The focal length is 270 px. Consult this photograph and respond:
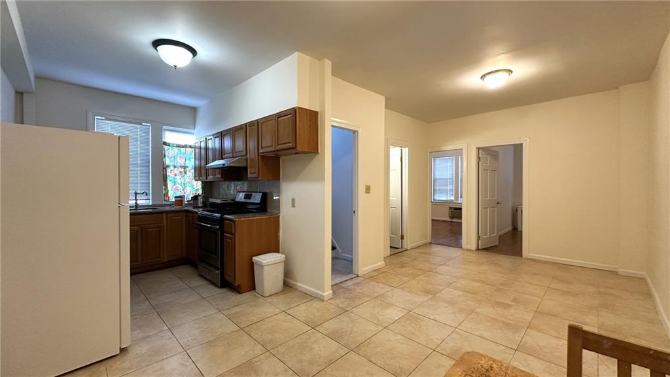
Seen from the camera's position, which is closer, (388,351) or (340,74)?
(388,351)

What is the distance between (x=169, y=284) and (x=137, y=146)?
8.57 feet

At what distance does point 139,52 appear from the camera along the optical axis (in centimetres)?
303

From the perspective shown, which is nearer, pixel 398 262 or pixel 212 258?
pixel 212 258

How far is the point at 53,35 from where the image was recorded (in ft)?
8.77

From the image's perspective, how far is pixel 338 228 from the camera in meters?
4.96

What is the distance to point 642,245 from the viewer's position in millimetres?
3803

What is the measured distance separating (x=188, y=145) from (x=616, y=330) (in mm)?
6617

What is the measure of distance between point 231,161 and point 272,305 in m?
1.98

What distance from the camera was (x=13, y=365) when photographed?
69.2 inches

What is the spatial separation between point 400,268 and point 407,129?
2.89 meters

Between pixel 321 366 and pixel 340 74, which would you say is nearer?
pixel 321 366

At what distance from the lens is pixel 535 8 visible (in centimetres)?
222

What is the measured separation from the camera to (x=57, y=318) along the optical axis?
1.90 metres

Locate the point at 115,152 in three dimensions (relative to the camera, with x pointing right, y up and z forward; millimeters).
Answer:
(-1754, 290, 2141)

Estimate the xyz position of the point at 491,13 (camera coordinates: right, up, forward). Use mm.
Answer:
(1339, 1495, 2289)

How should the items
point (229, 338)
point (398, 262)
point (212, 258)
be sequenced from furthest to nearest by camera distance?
point (398, 262)
point (212, 258)
point (229, 338)

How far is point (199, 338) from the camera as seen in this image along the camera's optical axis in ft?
7.80

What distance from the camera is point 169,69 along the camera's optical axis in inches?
139

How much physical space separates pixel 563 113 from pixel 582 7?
9.71 feet

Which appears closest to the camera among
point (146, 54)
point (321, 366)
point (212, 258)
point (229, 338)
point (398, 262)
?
point (321, 366)

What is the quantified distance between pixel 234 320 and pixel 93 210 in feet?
5.12

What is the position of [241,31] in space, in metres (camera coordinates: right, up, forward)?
(-0.90, 1.52, 2.59)
